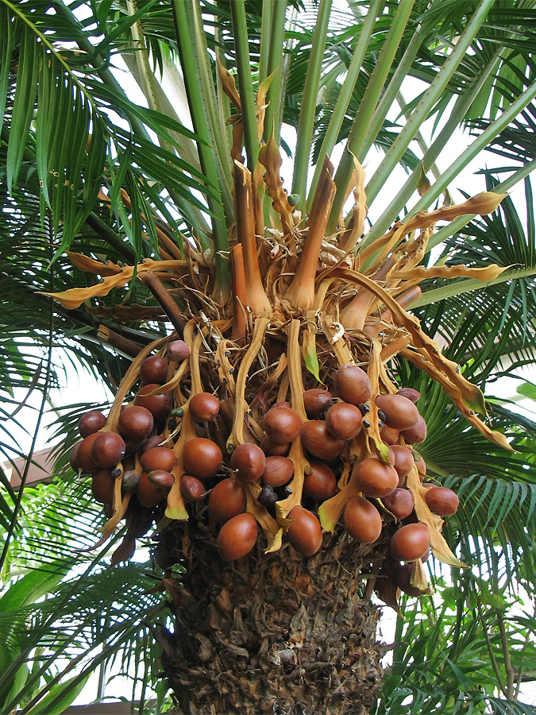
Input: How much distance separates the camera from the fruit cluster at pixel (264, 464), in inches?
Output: 35.7 in.
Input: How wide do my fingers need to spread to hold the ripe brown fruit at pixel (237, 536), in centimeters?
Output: 3.4 cm.
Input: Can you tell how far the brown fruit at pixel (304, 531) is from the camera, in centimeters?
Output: 88.7 cm.
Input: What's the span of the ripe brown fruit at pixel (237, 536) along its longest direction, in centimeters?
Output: 4.8 cm.
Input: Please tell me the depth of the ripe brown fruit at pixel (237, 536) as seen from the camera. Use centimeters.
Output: 88.2 cm.
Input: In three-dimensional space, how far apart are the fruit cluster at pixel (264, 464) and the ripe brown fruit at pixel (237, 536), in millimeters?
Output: 72 mm.
